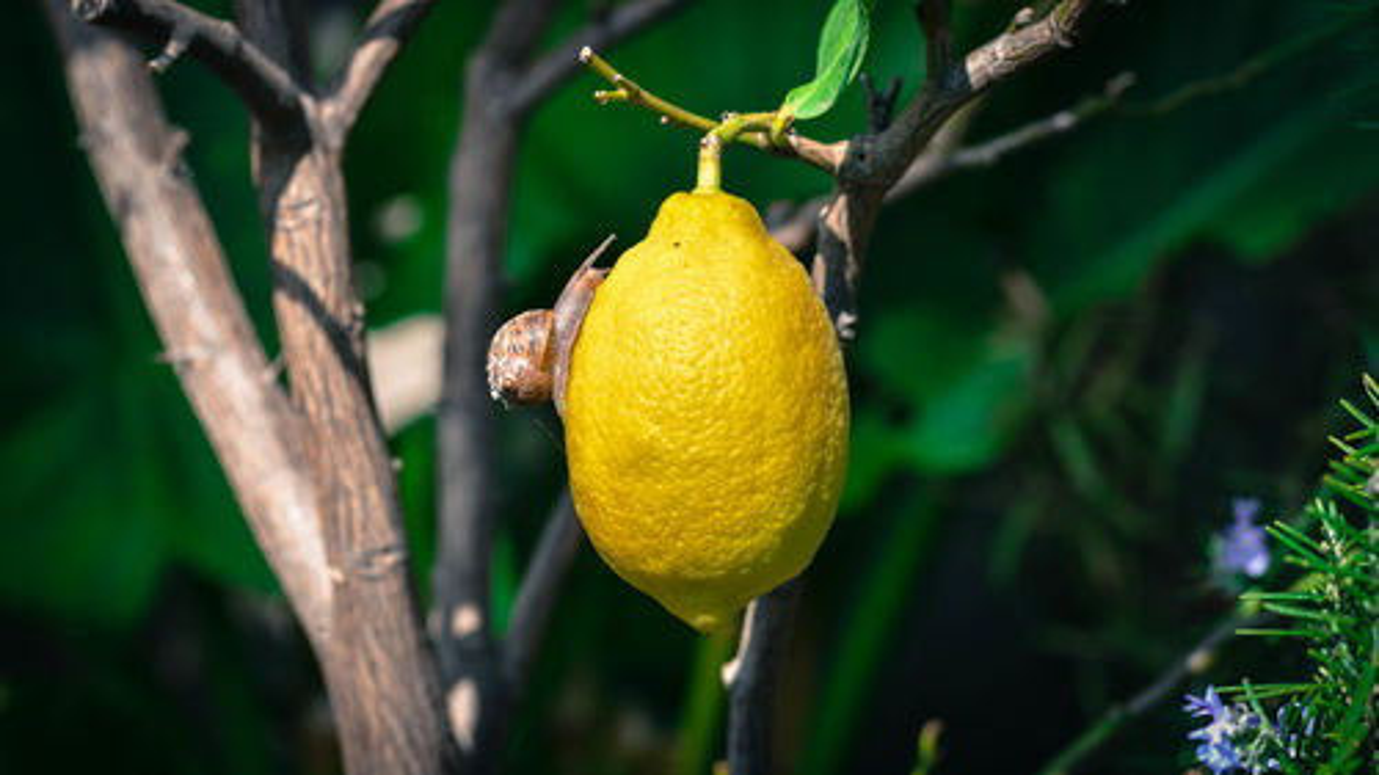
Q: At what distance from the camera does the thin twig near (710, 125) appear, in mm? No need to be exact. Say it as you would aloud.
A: three hundred forty-eight millimetres
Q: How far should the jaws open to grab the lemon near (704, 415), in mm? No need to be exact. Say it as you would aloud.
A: fifty-nine millimetres
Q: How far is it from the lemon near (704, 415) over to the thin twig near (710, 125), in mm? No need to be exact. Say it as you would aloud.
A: sixty-three millimetres
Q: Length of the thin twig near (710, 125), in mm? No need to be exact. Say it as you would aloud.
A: sixty-two millimetres
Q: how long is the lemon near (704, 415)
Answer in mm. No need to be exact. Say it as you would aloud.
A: ninety-two millimetres
